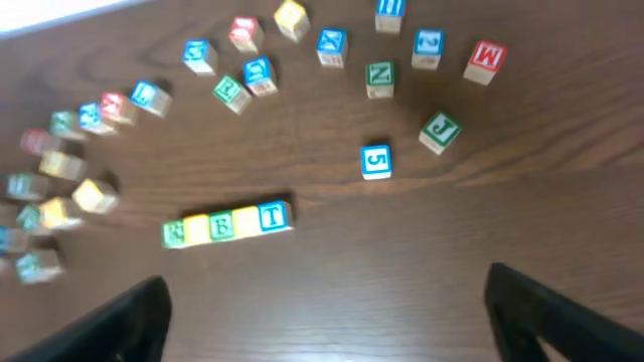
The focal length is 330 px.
check: width of the block at x=488, y=55 < 1 cm?
[A] No [B] Yes

[A]

Along the viewing direction, how far away is the yellow cube at x=247, y=225?
[A] 25.2 cm [B] 36.3 cm

[B]

When you look at this photo, can you tell me which of the two, the block at x=488, y=55 or the red-lettered cube at x=247, y=33, is positioned farther away from the camera that took it?
[A] the block [B] the red-lettered cube

[B]

Can you estimate how wide the blue-lettered cube at x=374, y=154 actually is?
[A] 3.2 cm [B] 28.8 cm [C] 13.8 cm [D] 6.6 cm

[A]

